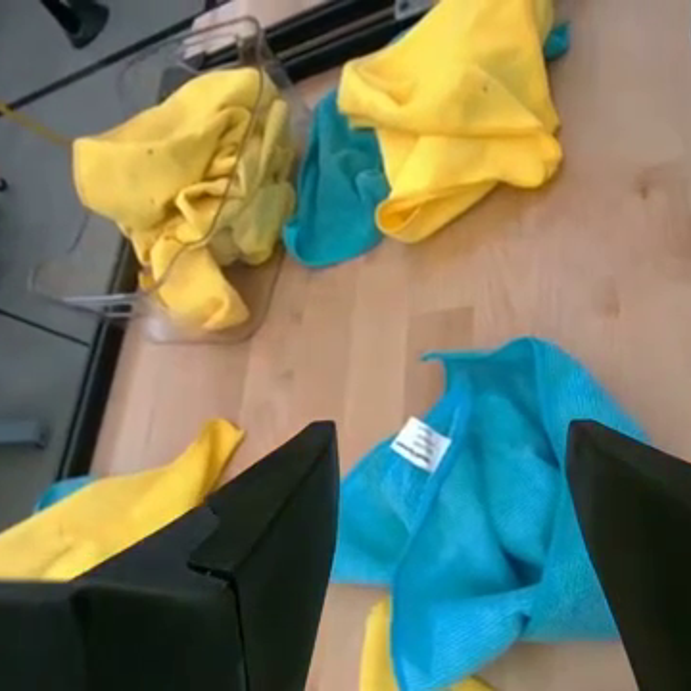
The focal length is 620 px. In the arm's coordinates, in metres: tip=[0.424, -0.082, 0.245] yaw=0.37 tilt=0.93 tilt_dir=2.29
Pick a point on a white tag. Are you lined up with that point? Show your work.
White tag: pixel (421, 444)
Where the gripper would land if lowered vertically: (624, 609)
Gap right in the picture ≈ -0.080 m
Gap up in the picture ≈ 0.077 m
Picture right, in the arm's axes = (cos(yaw), sin(yaw)) = (cos(0.37), sin(0.37)) = (0.932, 0.362)
Picture up, in the arm's axes = (-sin(yaw), cos(yaw)) = (-0.362, 0.932)
Move = gap right · picture right + gap up · picture up = -0.080 · (0.932, 0.362) + 0.077 · (-0.362, 0.932) = (-0.102, 0.043) m
Goal = tip + move = (0.424, -0.082) + (-0.102, 0.043) = (0.322, -0.039) m
Length of the move = √((-0.102)² + 0.043²) = 0.111 m
Lined up (within 0.02 m)? 0.111 ≥ 0.02, so no
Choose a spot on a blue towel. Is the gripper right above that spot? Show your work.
Blue towel: pixel (459, 534)
Where the gripper would land if lowered vertically: (624, 609)
Gap right in the picture ≈ -0.068 m
Gap up in the picture ≈ 0.033 m
Picture right, in the arm's axes = (cos(yaw), sin(yaw)) = (cos(0.37), sin(0.37)) = (0.932, 0.362)
Picture up, in the arm's axes = (-sin(yaw), cos(yaw)) = (-0.362, 0.932)
Move = gap right · picture right + gap up · picture up = -0.068 · (0.932, 0.362) + 0.033 · (-0.362, 0.932) = (-0.075, 0.006) m
Goal = tip + move = (0.424, -0.082) + (-0.075, 0.006) = (0.349, -0.076) m
Length of the move = √((-0.075)² + 0.006²) = 0.075 m
Lined up (within 0.02 m)? 0.075 ≥ 0.02, so no
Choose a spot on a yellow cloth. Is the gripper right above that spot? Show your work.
Yellow cloth: pixel (123, 507)
Where the gripper would land if lowered vertically: (624, 609)
Gap right in the picture ≈ -0.314 m
Gap up in the picture ≈ 0.075 m
Picture right, in the arm's axes = (cos(yaw), sin(yaw)) = (cos(0.37), sin(0.37)) = (0.932, 0.362)
Picture up, in the arm's axes = (-sin(yaw), cos(yaw)) = (-0.362, 0.932)
Move = gap right · picture right + gap up · picture up = -0.314 · (0.932, 0.362) + 0.075 · (-0.362, 0.932) = (-0.320, -0.044) m
Goal = tip + move = (0.424, -0.082) + (-0.320, -0.044) = (0.104, -0.126) m
Length of the move = √((-0.320)² + (-0.044)²) = 0.323 m
Lined up (within 0.02 m)? 0.323 ≥ 0.02, so no
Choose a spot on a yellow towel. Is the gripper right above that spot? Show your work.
Yellow towel: pixel (162, 166)
Where the gripper would land if lowered vertically: (624, 609)
Gap right in the picture ≈ -0.263 m
Gap up in the picture ≈ 0.306 m
Picture right, in the arm's axes = (cos(yaw), sin(yaw)) = (cos(0.37), sin(0.37)) = (0.932, 0.362)
Picture up, in the arm's axes = (-sin(yaw), cos(yaw)) = (-0.362, 0.932)
Move = gap right · picture right + gap up · picture up = -0.263 · (0.932, 0.362) + 0.306 · (-0.362, 0.932) = (-0.356, 0.190) m
Goal = tip + move = (0.424, -0.082) + (-0.356, 0.190) = (0.068, 0.108) m
Length of the move = √((-0.356)² + 0.190²) = 0.404 m
Lined up (within 0.02 m)? 0.404 ≥ 0.02, so no
